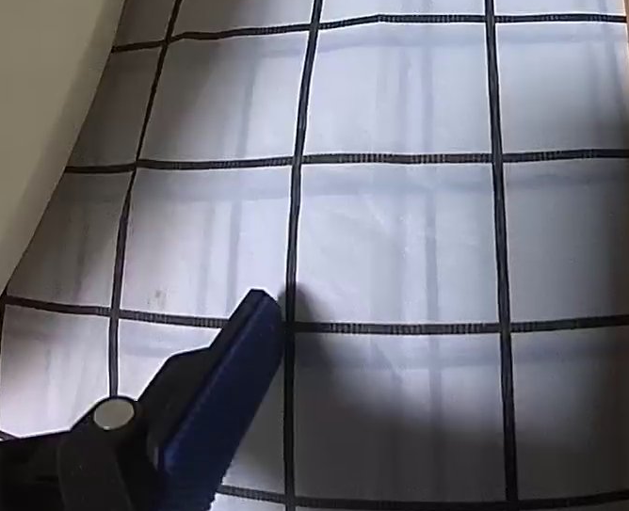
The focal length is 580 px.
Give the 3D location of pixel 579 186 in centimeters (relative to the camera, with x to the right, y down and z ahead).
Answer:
(5.9, -1.5, 12.0)

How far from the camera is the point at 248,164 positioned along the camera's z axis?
0.143 meters

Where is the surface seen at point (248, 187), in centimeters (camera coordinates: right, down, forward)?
(-1.7, -1.6, 14.2)

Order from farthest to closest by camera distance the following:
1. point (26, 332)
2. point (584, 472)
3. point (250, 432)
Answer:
point (26, 332), point (250, 432), point (584, 472)

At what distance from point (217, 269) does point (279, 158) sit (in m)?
0.031

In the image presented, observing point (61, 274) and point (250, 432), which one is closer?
point (250, 432)

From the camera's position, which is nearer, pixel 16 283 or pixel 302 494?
pixel 302 494

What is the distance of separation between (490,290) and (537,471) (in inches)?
1.62

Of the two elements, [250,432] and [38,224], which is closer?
[250,432]

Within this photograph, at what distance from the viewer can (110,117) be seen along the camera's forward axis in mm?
159

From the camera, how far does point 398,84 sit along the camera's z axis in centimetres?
13.7

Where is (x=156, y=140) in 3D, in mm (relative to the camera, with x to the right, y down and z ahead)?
(-44, -29, 152)

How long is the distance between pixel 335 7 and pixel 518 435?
0.117 metres

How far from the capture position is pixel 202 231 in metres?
0.142

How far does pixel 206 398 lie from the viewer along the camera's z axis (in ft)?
0.303

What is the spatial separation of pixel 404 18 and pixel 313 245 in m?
0.064

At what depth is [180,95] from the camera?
154 mm

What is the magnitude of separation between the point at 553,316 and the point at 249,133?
0.085m

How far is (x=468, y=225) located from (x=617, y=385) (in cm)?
4.9

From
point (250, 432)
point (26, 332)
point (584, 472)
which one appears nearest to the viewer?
point (584, 472)

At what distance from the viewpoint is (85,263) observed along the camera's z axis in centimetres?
15.0

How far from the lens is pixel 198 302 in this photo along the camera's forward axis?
13.8 cm

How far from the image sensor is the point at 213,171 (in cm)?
14.5
